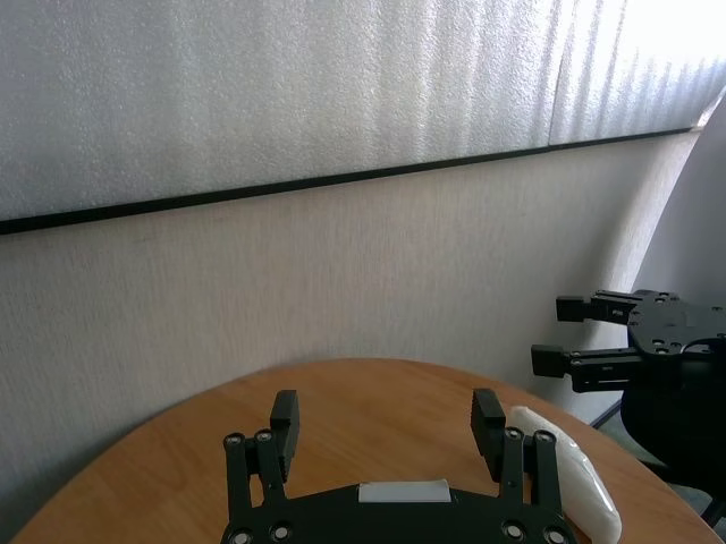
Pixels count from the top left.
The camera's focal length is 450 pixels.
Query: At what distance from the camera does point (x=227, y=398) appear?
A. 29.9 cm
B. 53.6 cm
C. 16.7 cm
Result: B. 53.6 cm
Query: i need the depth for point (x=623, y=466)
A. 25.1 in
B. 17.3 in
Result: B. 17.3 in
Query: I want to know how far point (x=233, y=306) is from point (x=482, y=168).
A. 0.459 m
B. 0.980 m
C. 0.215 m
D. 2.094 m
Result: A. 0.459 m
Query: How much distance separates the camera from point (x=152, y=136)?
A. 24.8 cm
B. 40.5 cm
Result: B. 40.5 cm
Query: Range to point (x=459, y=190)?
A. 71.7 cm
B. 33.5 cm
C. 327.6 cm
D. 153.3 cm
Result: A. 71.7 cm
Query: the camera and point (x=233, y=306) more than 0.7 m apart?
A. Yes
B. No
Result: B. No
